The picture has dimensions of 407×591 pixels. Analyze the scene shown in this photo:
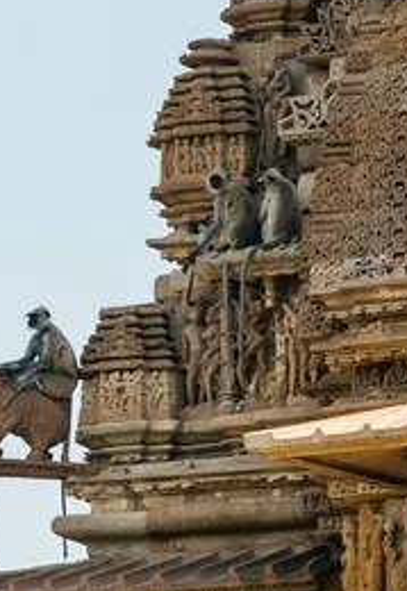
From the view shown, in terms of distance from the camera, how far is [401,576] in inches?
1802

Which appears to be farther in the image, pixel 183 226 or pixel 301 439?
pixel 183 226

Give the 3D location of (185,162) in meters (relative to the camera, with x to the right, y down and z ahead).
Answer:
(-0.13, -0.94, 52.40)

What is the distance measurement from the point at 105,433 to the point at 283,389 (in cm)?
169

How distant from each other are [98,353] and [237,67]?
7.88 ft

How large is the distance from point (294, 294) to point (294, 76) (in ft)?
7.64

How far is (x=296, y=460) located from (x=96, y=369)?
9323 mm

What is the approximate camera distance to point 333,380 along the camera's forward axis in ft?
156

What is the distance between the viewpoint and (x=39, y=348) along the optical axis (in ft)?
172

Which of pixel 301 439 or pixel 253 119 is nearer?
pixel 301 439

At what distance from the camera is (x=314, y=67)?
5142 cm

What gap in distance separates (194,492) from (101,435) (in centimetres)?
85

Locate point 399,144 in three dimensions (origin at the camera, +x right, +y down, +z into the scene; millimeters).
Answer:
(1226, -948, 46311)

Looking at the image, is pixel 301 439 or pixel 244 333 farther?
pixel 244 333

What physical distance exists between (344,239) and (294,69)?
5605 millimetres

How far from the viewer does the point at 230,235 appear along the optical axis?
167 ft

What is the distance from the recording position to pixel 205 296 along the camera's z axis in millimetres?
51321

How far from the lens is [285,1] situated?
5246cm

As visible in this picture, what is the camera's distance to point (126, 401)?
51525 mm

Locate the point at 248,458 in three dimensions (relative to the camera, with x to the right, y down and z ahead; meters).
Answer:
(0.31, 1.12, 50.71)

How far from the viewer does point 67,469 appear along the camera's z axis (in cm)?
5183
